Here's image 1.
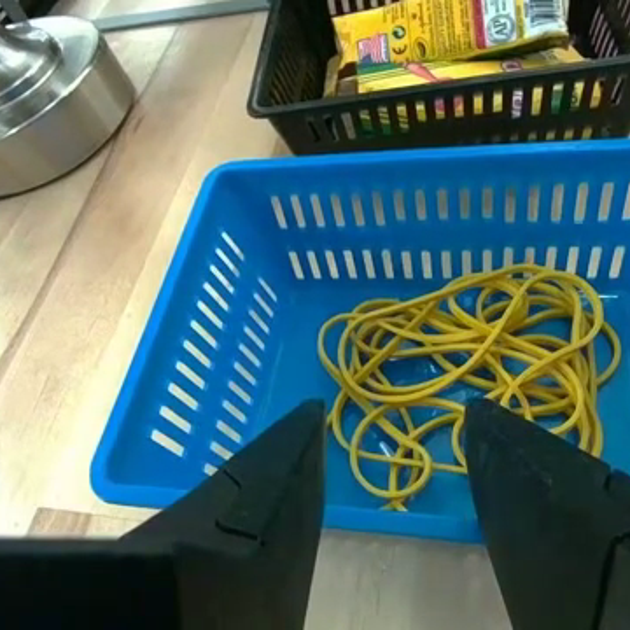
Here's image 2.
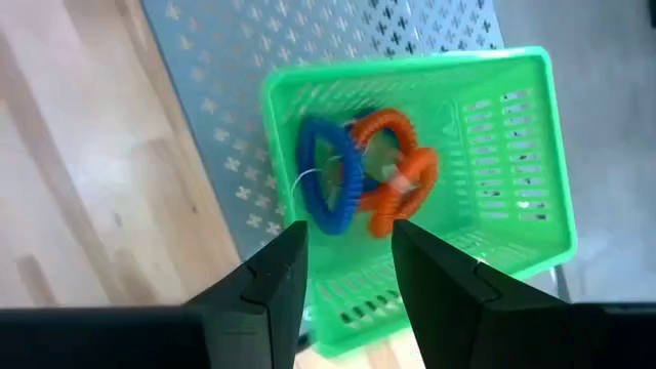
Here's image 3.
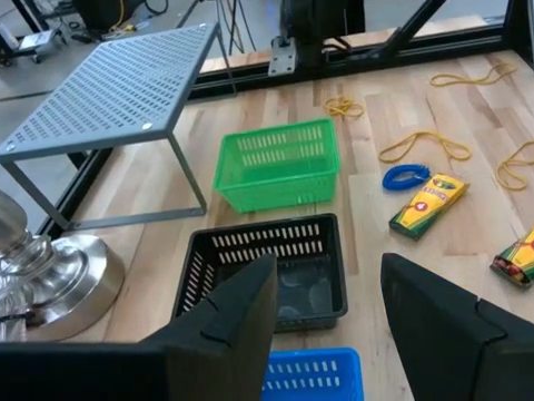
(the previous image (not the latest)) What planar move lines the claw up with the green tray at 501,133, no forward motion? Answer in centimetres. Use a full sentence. The planar move that aligns the end effector with the green tray at 501,133 is 10.9 cm right and 0.7 cm up.
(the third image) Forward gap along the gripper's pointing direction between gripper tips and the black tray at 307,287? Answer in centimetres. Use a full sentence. Counting only the direction the gripper points, the black tray at 307,287 is ahead of the jaw tips by 22.4 cm.
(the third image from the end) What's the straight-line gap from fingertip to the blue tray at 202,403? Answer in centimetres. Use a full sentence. The straight-line distance between the gripper tips and the blue tray at 202,403 is 8.1 cm.
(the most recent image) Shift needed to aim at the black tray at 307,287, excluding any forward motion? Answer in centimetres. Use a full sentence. Depth aside, aligning with the black tray at 307,287 needs a move of 0.1 cm left and 15.3 cm down.
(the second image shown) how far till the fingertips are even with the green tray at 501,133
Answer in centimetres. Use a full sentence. The forward offset of the green tray at 501,133 from the gripper's fingertips along the approach axis is 12.8 cm.
